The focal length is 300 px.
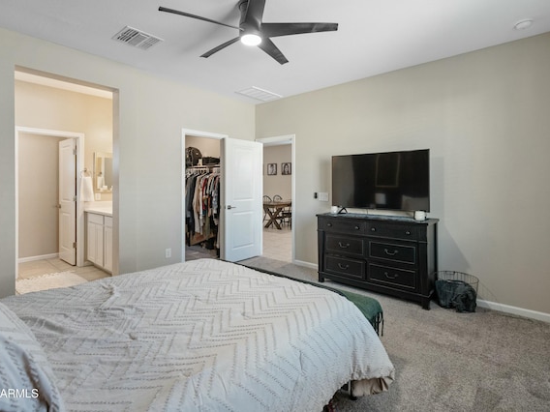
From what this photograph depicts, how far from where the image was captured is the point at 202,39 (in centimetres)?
298

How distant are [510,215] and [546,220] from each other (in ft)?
0.88

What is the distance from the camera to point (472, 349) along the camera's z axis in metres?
2.27

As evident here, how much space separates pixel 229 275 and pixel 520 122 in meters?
3.06

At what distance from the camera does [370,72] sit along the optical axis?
3710 mm

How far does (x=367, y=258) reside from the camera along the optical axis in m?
3.41

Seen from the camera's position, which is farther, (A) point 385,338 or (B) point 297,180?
(B) point 297,180

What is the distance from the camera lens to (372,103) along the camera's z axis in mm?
3857

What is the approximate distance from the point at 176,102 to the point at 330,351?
12.7ft

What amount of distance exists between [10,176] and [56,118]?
209cm

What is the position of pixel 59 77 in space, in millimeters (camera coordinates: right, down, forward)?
(-2264, -1348, 3200)

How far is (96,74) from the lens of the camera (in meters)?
3.38

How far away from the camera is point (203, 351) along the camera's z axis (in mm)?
1085

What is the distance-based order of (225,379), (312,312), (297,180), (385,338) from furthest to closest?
(297,180), (385,338), (312,312), (225,379)

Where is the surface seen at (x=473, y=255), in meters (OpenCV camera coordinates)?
(2.10, 0.53, 3.14)

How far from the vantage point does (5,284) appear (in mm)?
2870

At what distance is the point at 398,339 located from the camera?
7.96ft

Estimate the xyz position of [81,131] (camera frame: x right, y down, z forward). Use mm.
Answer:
(-3016, -1172, 4749)

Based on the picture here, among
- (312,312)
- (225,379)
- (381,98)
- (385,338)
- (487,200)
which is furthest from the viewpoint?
(381,98)

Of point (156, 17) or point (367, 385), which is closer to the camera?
point (367, 385)

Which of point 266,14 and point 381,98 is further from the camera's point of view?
point 381,98

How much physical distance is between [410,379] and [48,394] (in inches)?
77.2

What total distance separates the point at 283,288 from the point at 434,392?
113cm
